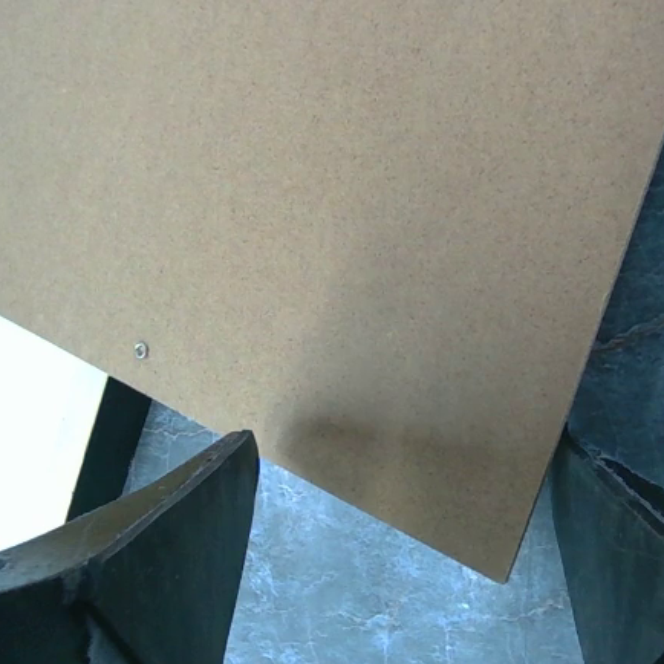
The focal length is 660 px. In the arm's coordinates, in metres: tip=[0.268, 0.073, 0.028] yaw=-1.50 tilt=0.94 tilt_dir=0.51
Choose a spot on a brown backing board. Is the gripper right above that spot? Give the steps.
Brown backing board: pixel (305, 192)
Going straight down, the gripper lands at: (401, 443)
Error right in the image ~ -0.026 m
Error up in the image ~ 0.059 m
Image right, in the arm's axes = (cos(yaw), sin(yaw)) = (cos(-1.50), sin(-1.50)) = (0.071, -0.997)
Image up, in the arm's axes = (-sin(yaw), cos(yaw)) = (0.997, 0.071)
Move = error right * image right + error up * image up = -0.026 * (0.071, -0.997) + 0.059 * (0.997, 0.071) = (0.057, 0.030) m
Goal = tip + move = (0.268, 0.073) + (0.057, 0.030) = (0.325, 0.103) m
Distance to move = sqrt(0.057**2 + 0.030**2) = 0.064 m
Lined up (within 0.02 m)? 0.064 >= 0.02, so no
